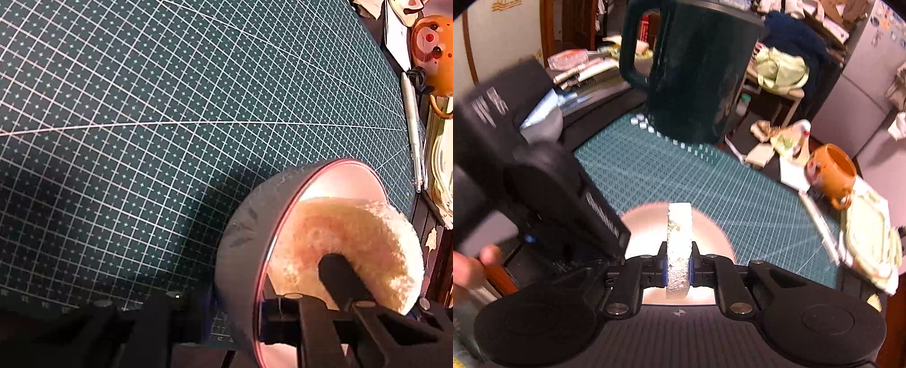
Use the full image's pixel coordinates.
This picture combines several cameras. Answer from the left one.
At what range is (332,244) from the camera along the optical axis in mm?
142

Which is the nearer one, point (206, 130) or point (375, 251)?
point (375, 251)

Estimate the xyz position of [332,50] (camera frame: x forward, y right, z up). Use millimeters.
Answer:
(241, 84, 108)

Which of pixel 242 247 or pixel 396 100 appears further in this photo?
pixel 396 100

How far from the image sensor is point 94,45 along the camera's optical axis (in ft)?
0.429

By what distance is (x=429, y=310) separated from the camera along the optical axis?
0.132 metres

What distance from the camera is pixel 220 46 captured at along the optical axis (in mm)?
174

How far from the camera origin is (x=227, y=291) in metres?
0.123

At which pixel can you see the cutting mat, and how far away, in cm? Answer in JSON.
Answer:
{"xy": [103, 77], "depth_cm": 13.6}

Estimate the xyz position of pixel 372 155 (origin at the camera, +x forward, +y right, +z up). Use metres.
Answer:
(0.289, 0.136, 0.028)

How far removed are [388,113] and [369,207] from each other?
0.723 feet

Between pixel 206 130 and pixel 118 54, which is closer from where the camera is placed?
pixel 118 54

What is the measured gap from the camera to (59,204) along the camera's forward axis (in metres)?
0.129

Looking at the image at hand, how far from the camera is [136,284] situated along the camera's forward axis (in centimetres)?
15.5

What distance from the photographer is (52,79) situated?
12.1cm

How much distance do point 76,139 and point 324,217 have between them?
11.4 cm

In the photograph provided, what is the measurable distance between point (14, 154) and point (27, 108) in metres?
0.019

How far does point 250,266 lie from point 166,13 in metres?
0.127

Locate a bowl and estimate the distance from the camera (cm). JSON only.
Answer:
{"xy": [244, 256], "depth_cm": 11.7}
